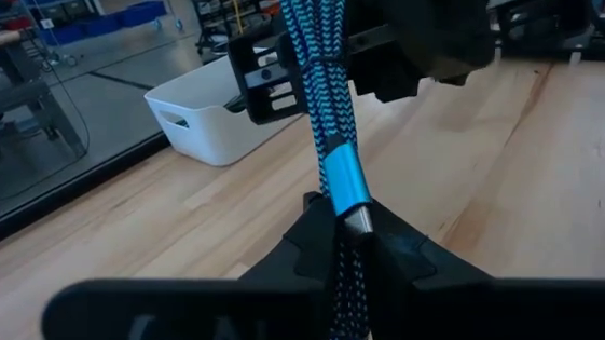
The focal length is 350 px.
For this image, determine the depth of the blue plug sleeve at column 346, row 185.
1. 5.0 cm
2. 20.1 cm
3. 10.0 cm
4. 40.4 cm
3. 10.0 cm

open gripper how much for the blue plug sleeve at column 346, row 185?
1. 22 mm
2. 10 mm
2. 10 mm

